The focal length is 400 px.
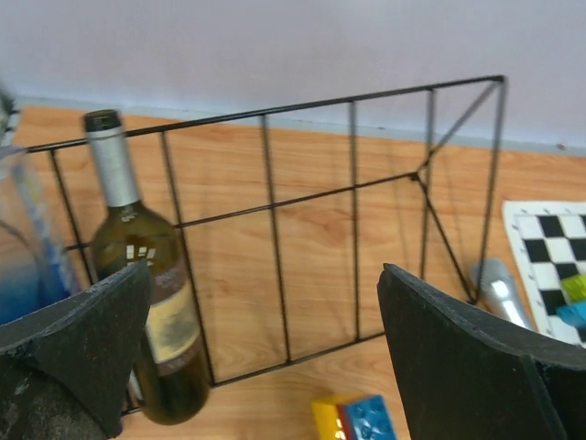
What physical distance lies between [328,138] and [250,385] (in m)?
0.359

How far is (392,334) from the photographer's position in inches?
5.30

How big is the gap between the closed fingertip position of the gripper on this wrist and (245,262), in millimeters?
352

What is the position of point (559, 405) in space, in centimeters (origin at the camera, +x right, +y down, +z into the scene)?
(4.0, 2.8, 6.2)

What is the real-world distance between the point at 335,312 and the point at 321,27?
1.113 feet

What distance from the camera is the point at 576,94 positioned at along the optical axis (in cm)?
58.6

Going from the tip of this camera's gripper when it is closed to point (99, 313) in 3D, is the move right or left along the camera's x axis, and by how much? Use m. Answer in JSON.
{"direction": "left", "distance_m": 0.039}

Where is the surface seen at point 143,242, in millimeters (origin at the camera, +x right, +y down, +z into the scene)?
(-118, 18, 304)

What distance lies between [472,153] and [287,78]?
1.047 feet

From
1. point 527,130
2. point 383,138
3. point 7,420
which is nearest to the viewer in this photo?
point 7,420

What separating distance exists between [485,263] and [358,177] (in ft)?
0.658

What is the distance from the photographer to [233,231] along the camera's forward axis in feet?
1.673

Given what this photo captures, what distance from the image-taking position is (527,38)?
493 millimetres

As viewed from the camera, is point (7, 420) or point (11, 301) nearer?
point (7, 420)

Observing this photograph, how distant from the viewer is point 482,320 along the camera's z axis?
0.315 ft

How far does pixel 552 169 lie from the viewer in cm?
65.5

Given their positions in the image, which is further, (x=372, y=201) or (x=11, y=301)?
(x=372, y=201)

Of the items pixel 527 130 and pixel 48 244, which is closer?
pixel 48 244

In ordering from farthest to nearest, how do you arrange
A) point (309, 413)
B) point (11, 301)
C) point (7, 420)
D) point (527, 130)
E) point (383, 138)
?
point (527, 130)
point (383, 138)
point (309, 413)
point (11, 301)
point (7, 420)

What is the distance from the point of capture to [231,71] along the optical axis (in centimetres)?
51.8

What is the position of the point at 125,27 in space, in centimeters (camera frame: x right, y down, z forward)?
(-19.5, -22.5, 44.9)

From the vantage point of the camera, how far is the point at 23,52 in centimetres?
47.4

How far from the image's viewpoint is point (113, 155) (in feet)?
0.920

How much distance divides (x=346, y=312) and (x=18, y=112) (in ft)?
1.718

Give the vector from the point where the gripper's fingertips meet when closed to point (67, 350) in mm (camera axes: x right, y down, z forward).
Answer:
(-38, 9, -67)

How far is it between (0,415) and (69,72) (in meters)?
0.563

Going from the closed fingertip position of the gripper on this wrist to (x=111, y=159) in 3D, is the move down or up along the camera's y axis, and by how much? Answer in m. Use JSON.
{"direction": "up", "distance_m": 0.063}
